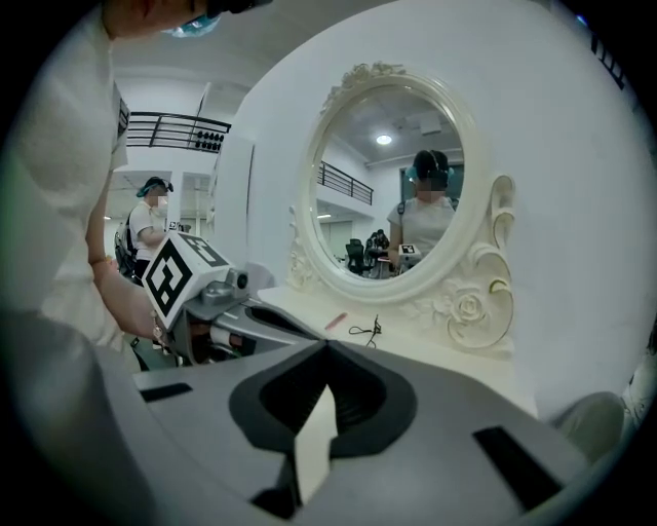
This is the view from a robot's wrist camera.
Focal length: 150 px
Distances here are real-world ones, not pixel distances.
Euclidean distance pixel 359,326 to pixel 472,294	23 cm
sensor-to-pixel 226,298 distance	14 cm
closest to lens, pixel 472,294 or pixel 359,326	pixel 472,294
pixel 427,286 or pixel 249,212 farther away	pixel 249,212
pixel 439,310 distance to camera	25 cm
